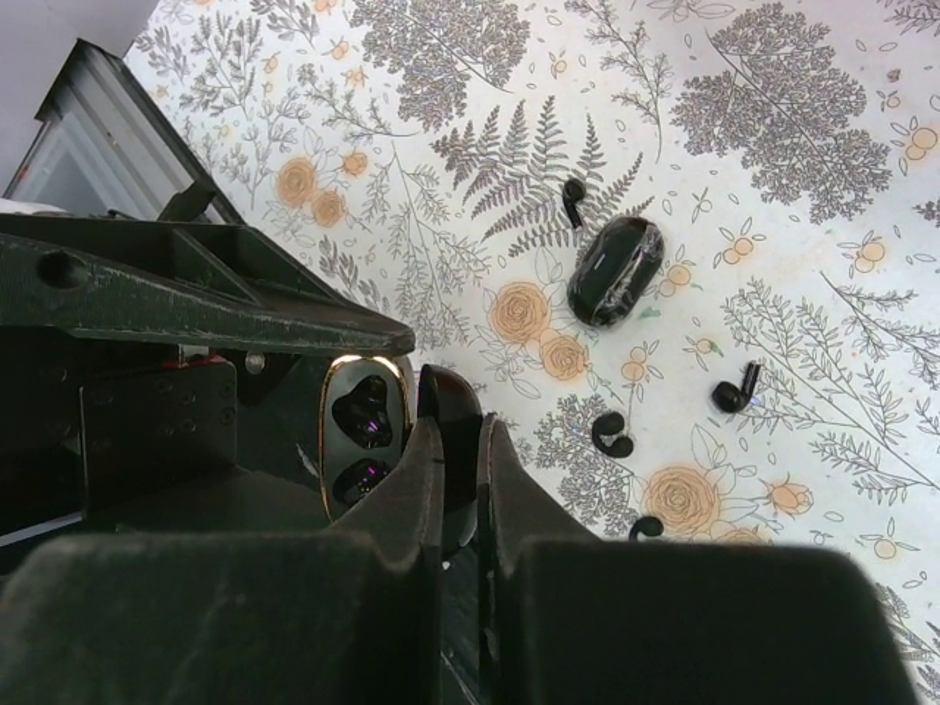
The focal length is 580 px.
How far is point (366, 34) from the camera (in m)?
0.431
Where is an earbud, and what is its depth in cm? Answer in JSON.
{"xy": [732, 400], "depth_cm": 30.7}
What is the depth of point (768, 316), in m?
0.311
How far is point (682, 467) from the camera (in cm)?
32.5
